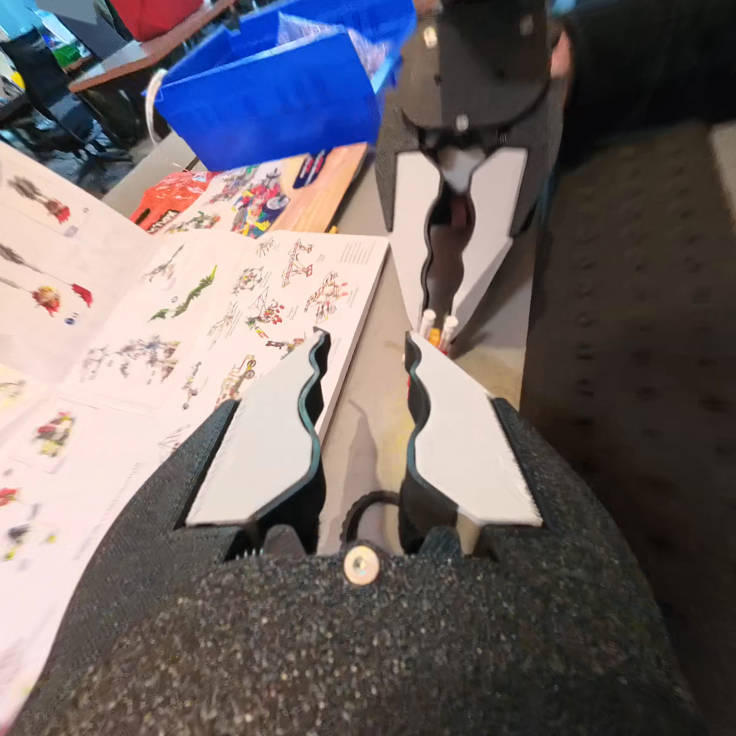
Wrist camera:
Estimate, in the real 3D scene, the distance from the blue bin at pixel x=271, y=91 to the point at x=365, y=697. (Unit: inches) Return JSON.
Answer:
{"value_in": 18.4}
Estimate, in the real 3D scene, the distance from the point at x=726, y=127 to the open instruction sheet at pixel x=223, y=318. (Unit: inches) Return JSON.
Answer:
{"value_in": 15.6}
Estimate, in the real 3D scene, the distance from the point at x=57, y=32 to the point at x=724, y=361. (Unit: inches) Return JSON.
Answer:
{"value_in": 215.6}
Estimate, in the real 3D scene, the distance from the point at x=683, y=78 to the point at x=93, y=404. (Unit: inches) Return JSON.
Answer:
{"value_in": 19.2}
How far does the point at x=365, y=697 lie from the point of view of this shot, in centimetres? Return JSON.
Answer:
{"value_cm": 3.9}
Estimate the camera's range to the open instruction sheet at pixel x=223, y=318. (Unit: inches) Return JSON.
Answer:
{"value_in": 10.3}
